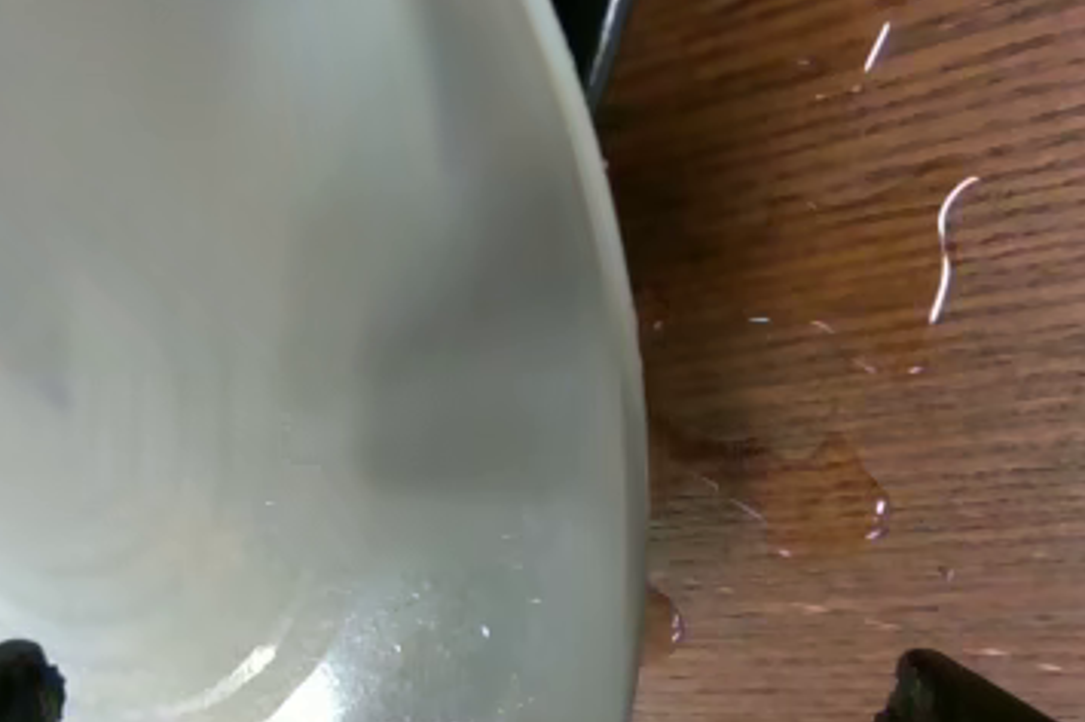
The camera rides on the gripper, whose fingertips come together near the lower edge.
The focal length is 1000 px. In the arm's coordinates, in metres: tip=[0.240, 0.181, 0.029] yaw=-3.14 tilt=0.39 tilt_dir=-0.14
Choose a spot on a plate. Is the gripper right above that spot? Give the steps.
Plate: at (68, 227)
Where the gripper would land: (580, 500)
Error right in the picture ~ -0.069 m
Error up in the picture ~ 0.032 m
Picture right, in the arm's axes = (cos(yaw), sin(yaw)) = (cos(-3.14), sin(-3.14)) = (-1.000, -0.002)
Picture up, in the arm's axes = (-sin(yaw), cos(yaw)) = (0.002, -1.000)
Move = error right * picture right + error up * picture up = -0.069 * (-1.000, -0.002) + 0.032 * (0.002, -1.000) = (0.069, -0.032) m
Target = tip + move = (0.240, 0.181) + (0.069, -0.032) = (0.309, 0.149) m
Length of the move = sqrt(0.069**2 + (-0.032)**2) = 0.076 m
Lined up (within 0.02 m)? 0.076 >= 0.02, so no
